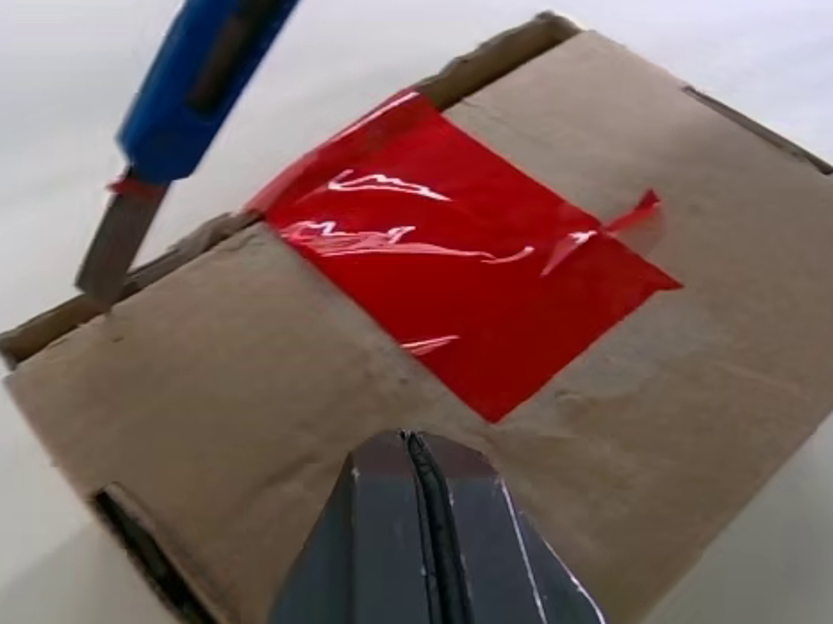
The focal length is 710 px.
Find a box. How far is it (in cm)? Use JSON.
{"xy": [200, 410], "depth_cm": 11.3}
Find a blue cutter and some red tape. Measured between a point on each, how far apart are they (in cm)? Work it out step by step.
Blue cutter: pixel (227, 24), depth ≈ 9.5 cm
Red tape: pixel (493, 280), depth ≈ 12.6 cm
Offset in the image plane ≈ 5.1 cm
Depth offset = 12.6 − 9.5 = 3.1 cm
Straight-line distance = √(offset in the image plane² + depth offset²) = √(5.1² + 3.1²) = 6.0 cm
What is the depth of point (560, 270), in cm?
12.7
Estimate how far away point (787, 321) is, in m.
0.121
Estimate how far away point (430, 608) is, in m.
0.061
